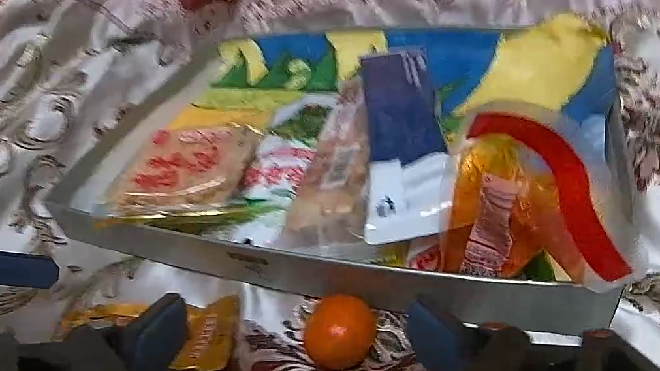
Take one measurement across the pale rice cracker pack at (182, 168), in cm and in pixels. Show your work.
Actual span ≈ 7.7 cm
Endpoints: (123, 174), (250, 163)
Apparent span = √((250 − 123)² + (174 − 163)²) = 127 px
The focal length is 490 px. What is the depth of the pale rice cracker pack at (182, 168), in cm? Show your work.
Depth = focal length × actual span ÷ apparent span = 490 × 7.7 ÷ 127 = 29.7 cm
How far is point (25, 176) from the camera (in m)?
0.36
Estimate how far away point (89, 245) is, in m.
0.32
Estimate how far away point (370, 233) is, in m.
0.19
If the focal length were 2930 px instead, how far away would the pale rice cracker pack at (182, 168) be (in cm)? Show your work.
Depth = focal length × actual span ÷ apparent span = 2930 × 7.7 ÷ 127 = 177.6 cm
